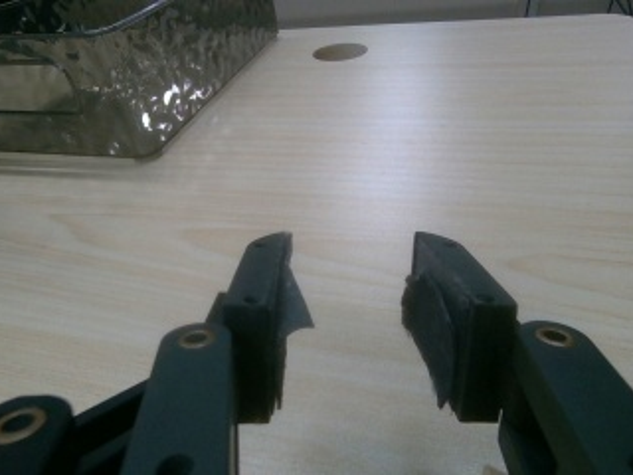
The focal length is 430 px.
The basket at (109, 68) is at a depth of 24.4 cm.
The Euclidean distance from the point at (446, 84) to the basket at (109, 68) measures 23.7 cm.
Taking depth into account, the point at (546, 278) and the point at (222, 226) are 14.8 cm apart.
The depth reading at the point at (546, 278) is 17.3 cm.
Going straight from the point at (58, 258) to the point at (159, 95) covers 12.5 cm.
